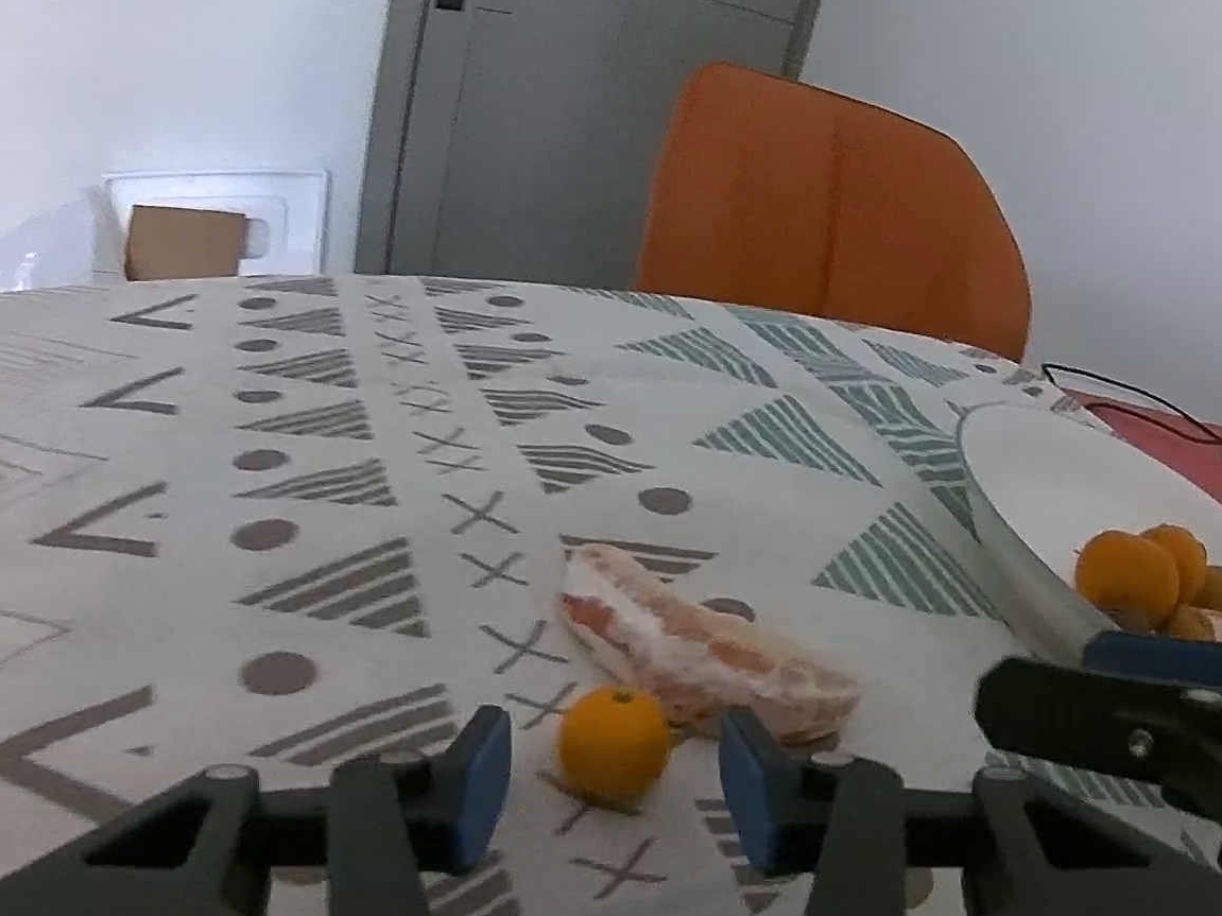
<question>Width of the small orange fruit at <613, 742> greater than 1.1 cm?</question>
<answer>Yes</answer>
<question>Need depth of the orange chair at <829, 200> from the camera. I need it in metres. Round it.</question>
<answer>About 0.73 m</answer>
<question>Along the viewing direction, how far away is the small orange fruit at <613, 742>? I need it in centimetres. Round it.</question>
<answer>About 16 cm</answer>
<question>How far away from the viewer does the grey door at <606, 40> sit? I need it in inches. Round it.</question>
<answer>About 53 in</answer>
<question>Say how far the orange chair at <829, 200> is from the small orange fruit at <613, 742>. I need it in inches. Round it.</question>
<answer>About 28 in</answer>
